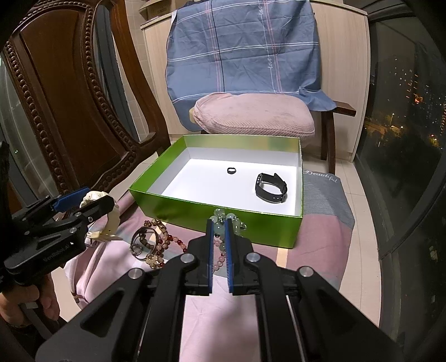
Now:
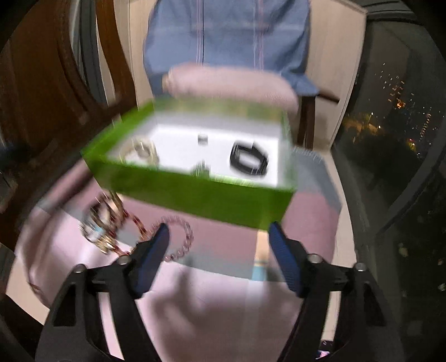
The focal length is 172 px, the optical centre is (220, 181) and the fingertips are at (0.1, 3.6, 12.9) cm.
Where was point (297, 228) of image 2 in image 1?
[312, 244]
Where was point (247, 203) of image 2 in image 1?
[268, 227]
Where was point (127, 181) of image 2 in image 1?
[169, 210]
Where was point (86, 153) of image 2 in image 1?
[131, 186]
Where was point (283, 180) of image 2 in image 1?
[298, 205]
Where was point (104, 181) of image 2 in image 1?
[149, 210]
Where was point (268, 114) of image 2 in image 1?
[286, 144]
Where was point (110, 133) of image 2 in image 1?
[150, 169]
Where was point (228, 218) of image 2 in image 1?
[254, 239]
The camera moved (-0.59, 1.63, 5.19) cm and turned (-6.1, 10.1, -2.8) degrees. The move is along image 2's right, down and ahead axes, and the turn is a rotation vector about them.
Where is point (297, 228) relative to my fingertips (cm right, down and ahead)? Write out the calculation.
Same point in image 1: (312, 244)
Lens distortion: too large to triangulate
Depth by eye ≈ 19.0 cm
Right of the camera ≈ 9.5 cm
Down from the camera ≈ 5.8 cm
From the fingertips = (right, down, depth) - fingertips = (9.5, 5.8, 19.0) - (0.1, 3.6, 12.9) = (9.4, 2.2, 6.1) cm
Between the fingers? no
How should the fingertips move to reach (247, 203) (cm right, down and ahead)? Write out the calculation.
Same point in image 1: (268, 227)
Lens distortion: too large to triangulate
Depth by eye ≈ 16.1 cm
Right of the camera = (x - centre x) · depth / focal length = (247 - 220) · 16.1 / 172 = 2.5 cm
Down from the camera = (y - centre y) · depth / focal length = (203 - 181) · 16.1 / 172 = 2.1 cm
From the fingertips = (right, down, depth) - fingertips = (2.5, 2.1, 16.1) - (0.1, 3.6, 12.9) = (2.4, -1.5, 3.2) cm
Between the fingers? no
